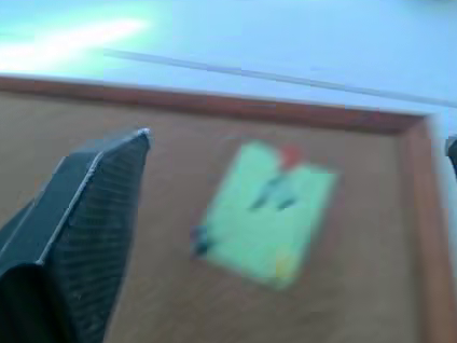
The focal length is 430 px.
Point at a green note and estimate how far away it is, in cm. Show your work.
Position in the image: (264, 216)
Opposite edges: (216, 194), (312, 233)
Apparent span = √((312 - 216)² + (233 - 194)²) = 104 px
True span ≈ 5.4 cm
Depth = focal length · true span / apparent span = 430 · 5.4 / 104 = 22.3 cm
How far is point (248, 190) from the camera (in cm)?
22.8
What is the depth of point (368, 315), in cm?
17.7
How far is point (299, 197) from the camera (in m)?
0.223
